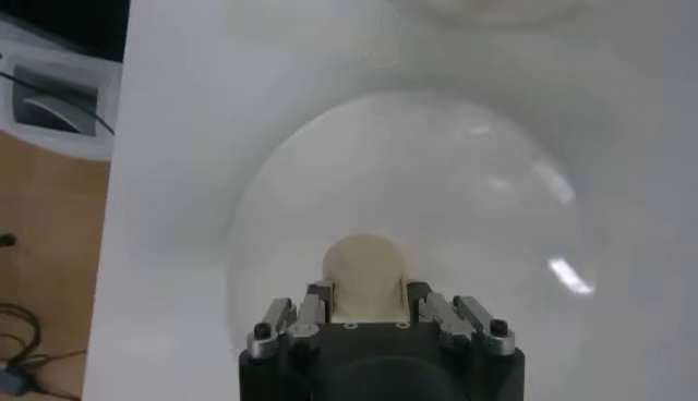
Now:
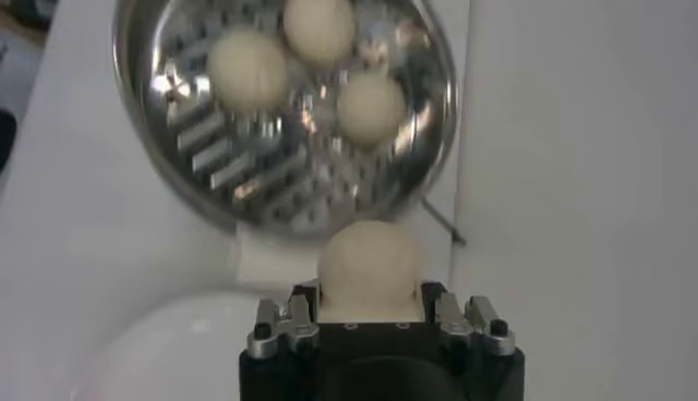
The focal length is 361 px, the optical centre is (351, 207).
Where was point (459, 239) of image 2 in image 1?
out of view
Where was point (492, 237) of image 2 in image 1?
out of view
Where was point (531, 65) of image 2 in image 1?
out of view
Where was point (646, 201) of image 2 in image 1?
out of view
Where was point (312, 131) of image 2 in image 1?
out of view
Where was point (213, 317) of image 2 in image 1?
[404, 137]
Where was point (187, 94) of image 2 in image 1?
out of view
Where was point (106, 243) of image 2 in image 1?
[259, 29]
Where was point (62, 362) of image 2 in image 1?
[219, 184]
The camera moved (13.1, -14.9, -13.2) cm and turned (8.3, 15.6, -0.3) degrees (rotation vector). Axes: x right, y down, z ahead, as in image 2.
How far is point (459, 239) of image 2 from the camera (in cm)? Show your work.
In image 1: out of view, so can't triangulate
Estimated depth ≈ 58.0 cm
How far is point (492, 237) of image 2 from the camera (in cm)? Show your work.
In image 1: out of view, so can't triangulate
Estimated depth ≈ 58.7 cm
